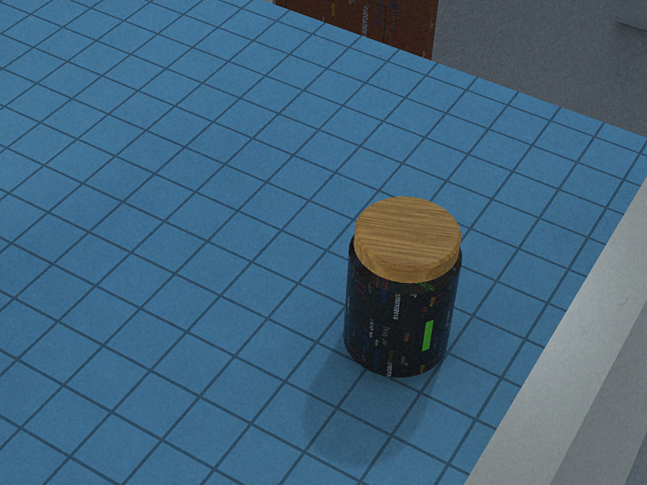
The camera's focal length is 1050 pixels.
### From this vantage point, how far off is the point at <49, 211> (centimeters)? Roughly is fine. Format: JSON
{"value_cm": 81}

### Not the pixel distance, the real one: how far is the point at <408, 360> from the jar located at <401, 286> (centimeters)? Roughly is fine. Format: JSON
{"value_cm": 7}

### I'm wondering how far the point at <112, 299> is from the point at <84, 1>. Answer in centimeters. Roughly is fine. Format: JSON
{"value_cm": 40}

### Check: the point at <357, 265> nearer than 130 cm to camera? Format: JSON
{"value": true}

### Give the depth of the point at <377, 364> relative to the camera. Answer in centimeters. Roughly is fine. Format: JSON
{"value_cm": 69}

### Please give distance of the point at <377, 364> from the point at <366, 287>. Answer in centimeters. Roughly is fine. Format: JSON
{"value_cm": 7}

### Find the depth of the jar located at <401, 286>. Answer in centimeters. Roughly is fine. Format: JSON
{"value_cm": 64}

